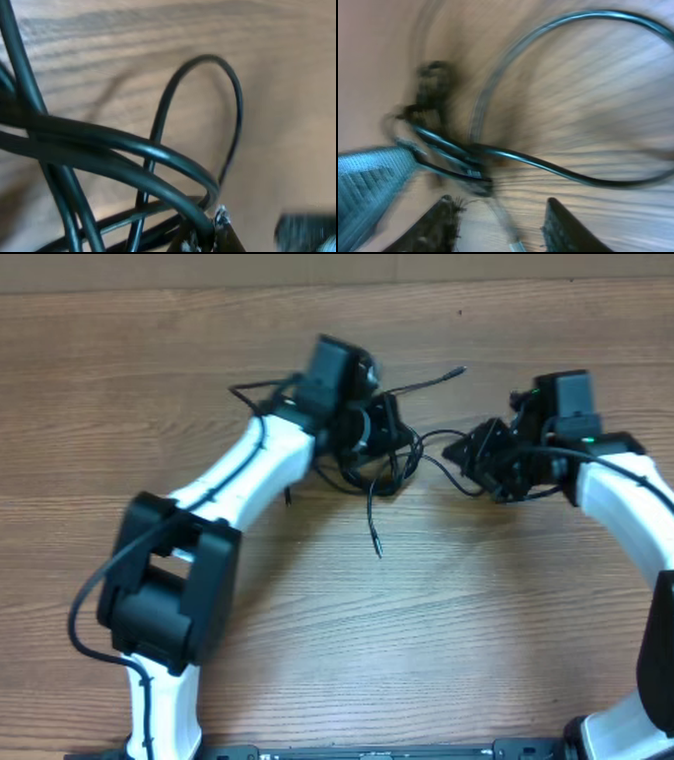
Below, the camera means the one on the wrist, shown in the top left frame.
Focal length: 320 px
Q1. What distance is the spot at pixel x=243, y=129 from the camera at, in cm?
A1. 25.9 centimeters

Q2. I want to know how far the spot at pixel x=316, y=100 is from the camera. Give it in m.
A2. 0.342 meters

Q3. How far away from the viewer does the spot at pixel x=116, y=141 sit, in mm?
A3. 86 millimeters

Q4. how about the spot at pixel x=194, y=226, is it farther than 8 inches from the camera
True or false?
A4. false

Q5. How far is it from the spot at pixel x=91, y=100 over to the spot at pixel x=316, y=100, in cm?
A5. 27.0 centimeters

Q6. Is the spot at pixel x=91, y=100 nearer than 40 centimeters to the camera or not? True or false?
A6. true

